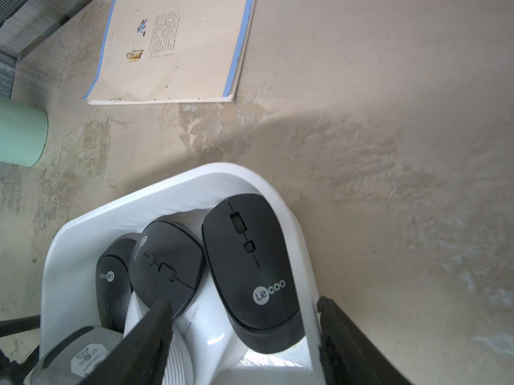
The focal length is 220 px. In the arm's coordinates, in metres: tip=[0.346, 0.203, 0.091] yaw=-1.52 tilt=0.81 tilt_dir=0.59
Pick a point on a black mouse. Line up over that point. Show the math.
Black mouse: pixel (249, 266)
Spot straight below the gripper: (271, 298)
Gap right in the image ≈ -0.013 m
Gap up in the image ≈ 0.015 m
Image right, in the arm's axes = (cos(yaw), sin(yaw)) = (cos(-1.52), sin(-1.52)) = (0.051, -0.999)
Image up, in the arm's axes = (-sin(yaw), cos(yaw)) = (0.999, 0.051)
Move = gap right × image right + gap up × image up = -0.013 × (0.051, -0.999) + 0.015 × (0.999, 0.051) = (0.014, 0.014) m
Goal = tip + move = (0.346, 0.203) + (0.014, 0.014) = (0.360, 0.217) m
Distance to move = √(0.014² + 0.014²) = 0.01980 m
Lined up before the move (within 0.02 m)? 0.01980 < 0.02, so yes
